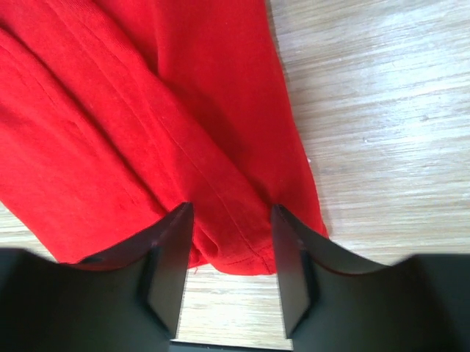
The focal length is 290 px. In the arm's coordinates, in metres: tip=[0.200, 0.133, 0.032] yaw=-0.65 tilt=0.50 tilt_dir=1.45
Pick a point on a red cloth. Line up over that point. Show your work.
Red cloth: at (142, 106)
Spot straight below the gripper: (232, 207)
Offset right in the image ≈ -0.054 m
Offset up in the image ≈ 0.047 m
Image right, in the arm's axes = (cos(yaw), sin(yaw)) = (cos(-0.65), sin(-0.65)) = (0.796, -0.605)
Image up, in the arm's axes = (-sin(yaw), cos(yaw)) = (0.605, 0.796)
Move = offset right × image right + offset up × image up = -0.054 × (0.796, -0.605) + 0.047 × (0.605, 0.796) = (-0.015, 0.070) m
Target = tip + move = (0.200, 0.133) + (-0.015, 0.070) = (0.185, 0.203) m
Distance to move = √((-0.015)² + 0.070²) = 0.072 m
Lined up to begin with (within 0.02 m)? 0.072 ≥ 0.02, so no
